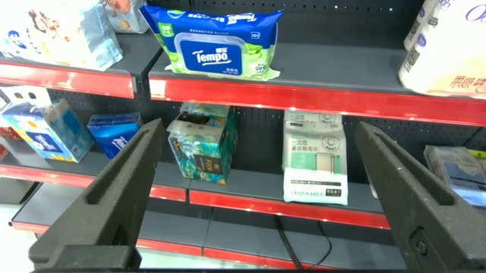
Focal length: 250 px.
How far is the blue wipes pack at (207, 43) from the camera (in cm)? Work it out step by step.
Actual size ≈ 17.8 cm
Edges: (158, 42), (276, 46)
Size in pixels = √((276 − 158)² + (46 − 42)²) = 118 px
Depth = focal length × actual size ÷ size in pixels = 250 × 17.8 ÷ 118 = 37.7 cm
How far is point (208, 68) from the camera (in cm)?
38.7
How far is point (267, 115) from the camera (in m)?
0.763
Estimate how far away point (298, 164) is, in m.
0.671
